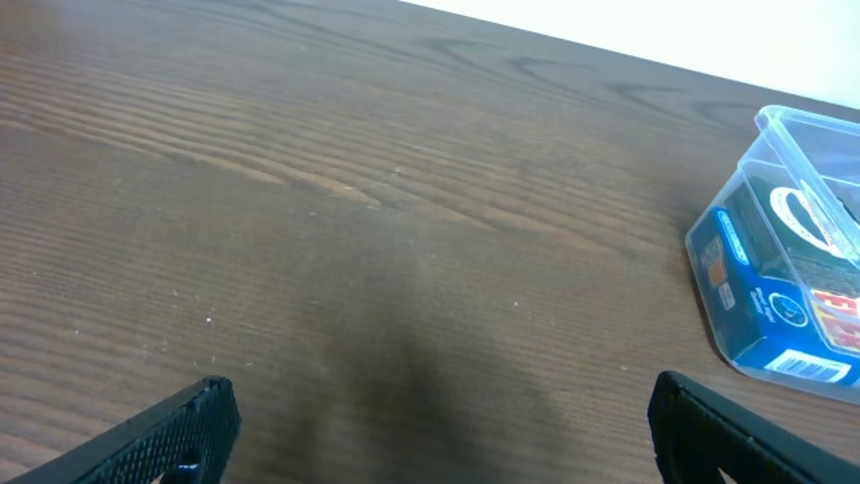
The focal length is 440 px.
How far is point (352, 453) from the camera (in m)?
0.18
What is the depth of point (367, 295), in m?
0.23
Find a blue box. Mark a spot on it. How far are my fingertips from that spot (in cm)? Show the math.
Where the fingertips would meet: pixel (428, 397), depth ≈ 9.5 cm
Blue box: pixel (773, 289), depth ≈ 23.6 cm
Ahead = object depth - fingertip depth = 23.6 - 9.5 = 14.1 cm
Right of the fingertips ≈ 18.7 cm
Down from the fingertips ≈ -0.8 cm
Straight-line distance = √(ahead² + right² + down²) = √(14.1² + 18.7² + (-0.8)²) = 23.4 cm
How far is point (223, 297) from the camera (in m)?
0.22
